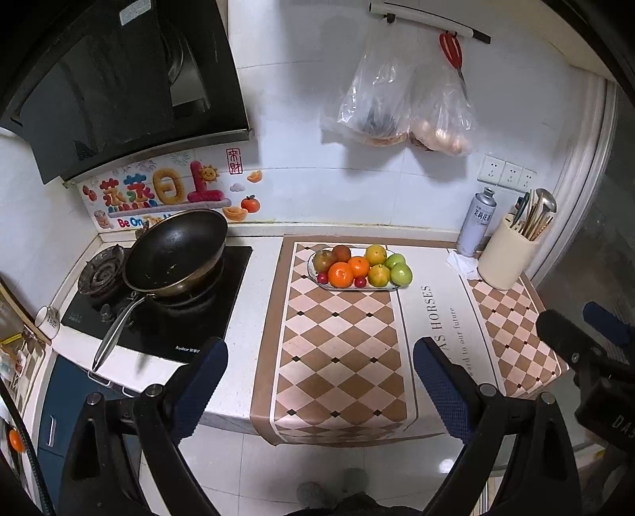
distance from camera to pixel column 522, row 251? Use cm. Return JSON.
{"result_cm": 50.5}

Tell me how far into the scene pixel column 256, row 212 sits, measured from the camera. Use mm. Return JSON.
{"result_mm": 730}

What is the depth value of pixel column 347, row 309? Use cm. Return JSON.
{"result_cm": 57.8}

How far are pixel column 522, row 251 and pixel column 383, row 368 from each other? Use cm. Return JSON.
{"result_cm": 50.8}

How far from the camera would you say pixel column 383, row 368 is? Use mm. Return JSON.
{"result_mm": 469}

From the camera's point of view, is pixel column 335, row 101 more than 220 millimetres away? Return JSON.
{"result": true}

